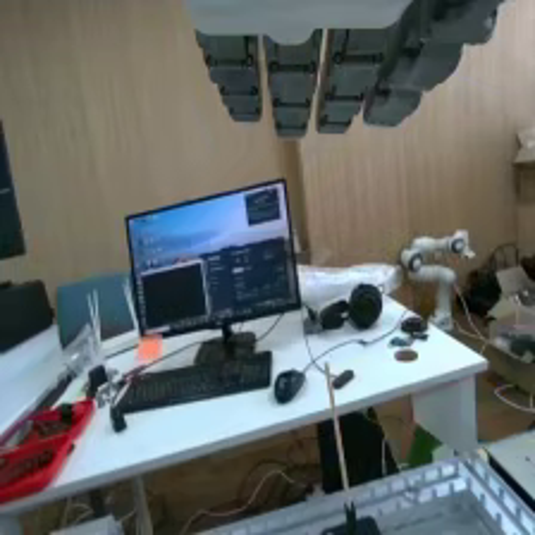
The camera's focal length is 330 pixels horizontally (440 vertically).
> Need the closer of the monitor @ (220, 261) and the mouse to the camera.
the mouse
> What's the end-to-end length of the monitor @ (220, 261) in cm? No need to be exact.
approximately 53 cm
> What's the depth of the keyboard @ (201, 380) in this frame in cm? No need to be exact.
approximately 93 cm
